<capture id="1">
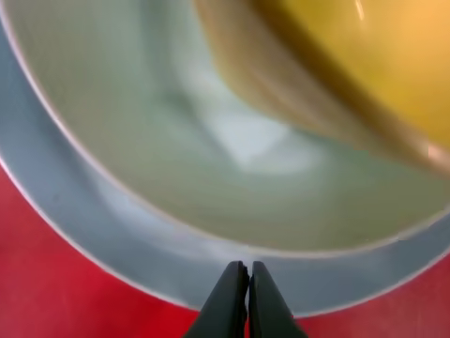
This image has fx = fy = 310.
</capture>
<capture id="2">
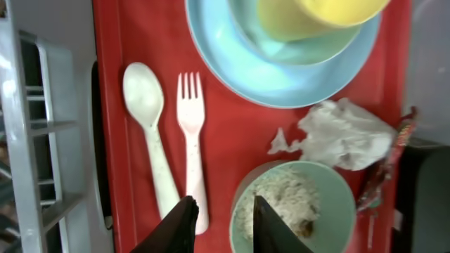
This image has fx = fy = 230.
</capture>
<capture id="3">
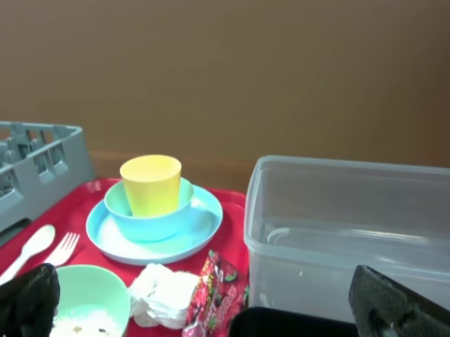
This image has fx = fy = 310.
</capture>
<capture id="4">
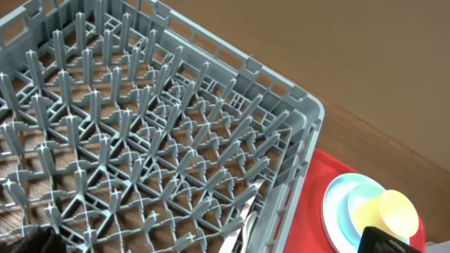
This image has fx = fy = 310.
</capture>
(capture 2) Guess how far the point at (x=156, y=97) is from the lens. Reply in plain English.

About 8.1 inches.

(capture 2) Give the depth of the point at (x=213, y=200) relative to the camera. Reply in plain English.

That's 9.3 inches.

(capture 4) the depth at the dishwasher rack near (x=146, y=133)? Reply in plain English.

About 20.0 inches.

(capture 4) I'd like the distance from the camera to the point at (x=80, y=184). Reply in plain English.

16.0 inches, roughly.

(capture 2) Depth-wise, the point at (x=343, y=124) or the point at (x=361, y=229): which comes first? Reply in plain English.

The point at (x=343, y=124) is closer to the camera.

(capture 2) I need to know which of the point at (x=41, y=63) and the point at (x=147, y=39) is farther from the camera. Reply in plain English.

The point at (x=147, y=39) is the more distant one.

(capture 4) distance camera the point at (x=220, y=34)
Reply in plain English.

It's roughly 27.6 inches from the lens.

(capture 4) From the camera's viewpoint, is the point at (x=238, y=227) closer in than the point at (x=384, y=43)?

Yes

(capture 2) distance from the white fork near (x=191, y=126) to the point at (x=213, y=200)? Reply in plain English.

It's about 3.2 inches.

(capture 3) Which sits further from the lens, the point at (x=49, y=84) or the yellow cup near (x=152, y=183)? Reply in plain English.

The point at (x=49, y=84) is the farther one.

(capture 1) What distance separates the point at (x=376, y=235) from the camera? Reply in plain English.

I'd say 4.4 inches.

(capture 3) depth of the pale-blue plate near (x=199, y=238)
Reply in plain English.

The pale-blue plate near (x=199, y=238) sits about 15.3 inches away.

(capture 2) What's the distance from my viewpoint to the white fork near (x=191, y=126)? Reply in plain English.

I'd say 8.6 inches.

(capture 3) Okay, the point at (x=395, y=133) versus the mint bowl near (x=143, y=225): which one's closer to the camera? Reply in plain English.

The mint bowl near (x=143, y=225) is closer.

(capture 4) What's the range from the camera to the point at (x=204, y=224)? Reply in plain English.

The depth is 18.3 inches.

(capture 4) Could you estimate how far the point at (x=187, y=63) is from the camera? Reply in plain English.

The depth is 23.9 inches.

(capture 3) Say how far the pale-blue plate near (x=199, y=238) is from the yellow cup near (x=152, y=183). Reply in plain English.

3.8 inches or so.

